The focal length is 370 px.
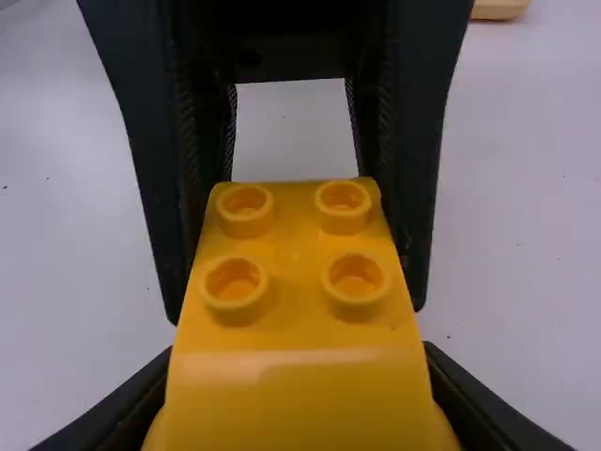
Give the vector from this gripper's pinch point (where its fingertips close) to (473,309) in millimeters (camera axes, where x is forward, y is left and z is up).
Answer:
(25, -56, 9)

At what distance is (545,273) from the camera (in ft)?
0.429

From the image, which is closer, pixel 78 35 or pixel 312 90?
pixel 312 90

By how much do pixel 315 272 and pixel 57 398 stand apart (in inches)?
3.48

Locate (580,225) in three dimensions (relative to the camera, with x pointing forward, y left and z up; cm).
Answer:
(14.8, -11.3, 0.2)

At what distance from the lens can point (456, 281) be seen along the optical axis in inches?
5.03

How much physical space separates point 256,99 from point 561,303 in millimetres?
182

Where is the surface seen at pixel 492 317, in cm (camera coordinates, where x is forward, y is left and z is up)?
(11.8, -6.2, -2.8)

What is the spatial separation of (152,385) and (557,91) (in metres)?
0.279

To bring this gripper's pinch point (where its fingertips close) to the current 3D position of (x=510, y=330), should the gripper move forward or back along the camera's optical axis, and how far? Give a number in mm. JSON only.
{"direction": "forward", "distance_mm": 20}

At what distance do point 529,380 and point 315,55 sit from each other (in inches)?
4.39

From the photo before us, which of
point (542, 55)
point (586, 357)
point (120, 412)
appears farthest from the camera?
point (542, 55)

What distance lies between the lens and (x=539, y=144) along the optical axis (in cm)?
19.0

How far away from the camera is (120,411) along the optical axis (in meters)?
0.062

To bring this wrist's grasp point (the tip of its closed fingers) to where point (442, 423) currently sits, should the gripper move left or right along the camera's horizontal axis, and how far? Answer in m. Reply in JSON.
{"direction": "right", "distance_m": 0.024}

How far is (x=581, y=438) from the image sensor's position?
9.4 cm

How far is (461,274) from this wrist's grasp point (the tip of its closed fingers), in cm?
6.9

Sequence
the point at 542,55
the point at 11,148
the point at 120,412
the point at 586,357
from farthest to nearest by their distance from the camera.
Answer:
the point at 542,55 > the point at 11,148 > the point at 586,357 > the point at 120,412

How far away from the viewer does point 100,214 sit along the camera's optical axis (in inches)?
5.87

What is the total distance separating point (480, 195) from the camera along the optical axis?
0.526 feet

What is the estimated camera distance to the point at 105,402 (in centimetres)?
6.5

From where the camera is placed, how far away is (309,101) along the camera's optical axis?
0.716 feet

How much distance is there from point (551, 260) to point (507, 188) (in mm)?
42

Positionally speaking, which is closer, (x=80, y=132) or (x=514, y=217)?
(x=514, y=217)

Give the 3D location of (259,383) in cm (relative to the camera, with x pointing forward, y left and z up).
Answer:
(4.6, 0.5, -1.9)

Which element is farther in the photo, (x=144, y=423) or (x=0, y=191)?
(x=0, y=191)

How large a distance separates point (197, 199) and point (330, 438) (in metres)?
0.044
